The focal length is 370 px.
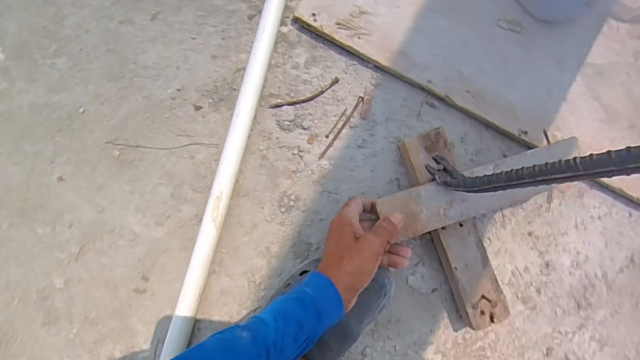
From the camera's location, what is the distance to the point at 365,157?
0.497 m

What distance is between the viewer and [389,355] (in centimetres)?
49.1

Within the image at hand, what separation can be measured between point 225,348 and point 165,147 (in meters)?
0.265

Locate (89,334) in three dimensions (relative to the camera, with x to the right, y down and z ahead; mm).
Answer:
(-274, 183, 434)

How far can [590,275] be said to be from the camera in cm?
53.5

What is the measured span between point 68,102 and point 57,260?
0.621ft

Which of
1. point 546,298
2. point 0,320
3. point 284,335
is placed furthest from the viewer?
point 546,298

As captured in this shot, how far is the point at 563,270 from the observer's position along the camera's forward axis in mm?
533

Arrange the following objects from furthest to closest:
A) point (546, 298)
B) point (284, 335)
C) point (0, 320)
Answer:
1. point (546, 298)
2. point (0, 320)
3. point (284, 335)

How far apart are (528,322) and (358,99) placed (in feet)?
1.304

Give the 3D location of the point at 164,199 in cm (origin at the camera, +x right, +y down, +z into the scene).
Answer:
(-19.3, 2.4, 45.6)

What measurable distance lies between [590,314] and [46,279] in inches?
28.59

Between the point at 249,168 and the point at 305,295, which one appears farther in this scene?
the point at 249,168

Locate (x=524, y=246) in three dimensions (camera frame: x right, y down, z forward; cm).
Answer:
(29.5, 9.7, 52.9)

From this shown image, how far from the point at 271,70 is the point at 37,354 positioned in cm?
43.8

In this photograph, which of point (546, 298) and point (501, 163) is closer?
point (501, 163)

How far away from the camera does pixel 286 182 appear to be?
1.570ft

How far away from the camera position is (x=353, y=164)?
0.494m

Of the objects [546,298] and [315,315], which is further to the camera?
[546,298]

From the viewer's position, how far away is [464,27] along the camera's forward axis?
0.506 metres

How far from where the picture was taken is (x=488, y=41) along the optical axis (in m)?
0.514

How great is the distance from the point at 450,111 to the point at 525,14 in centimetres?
17.2

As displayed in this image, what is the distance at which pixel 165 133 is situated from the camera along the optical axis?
45.7cm
